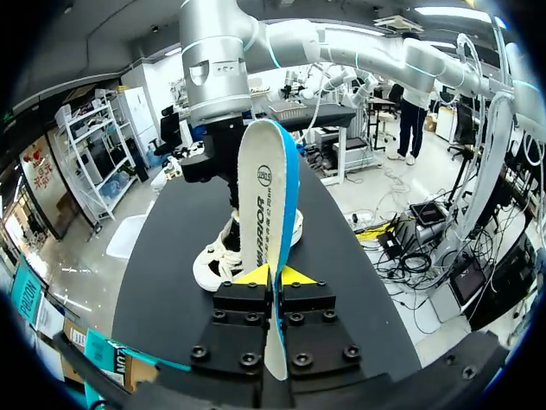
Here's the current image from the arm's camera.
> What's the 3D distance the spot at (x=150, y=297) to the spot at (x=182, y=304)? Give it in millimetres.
roughly 115 mm
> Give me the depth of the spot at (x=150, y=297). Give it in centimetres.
About 35.5 cm from the camera.
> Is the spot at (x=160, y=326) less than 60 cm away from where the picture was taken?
yes
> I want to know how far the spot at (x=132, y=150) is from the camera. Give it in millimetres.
Looks like 2753 mm.
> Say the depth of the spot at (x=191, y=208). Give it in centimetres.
I'd estimate 61.6 cm.
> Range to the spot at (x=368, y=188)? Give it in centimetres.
It's 169.1 cm away.
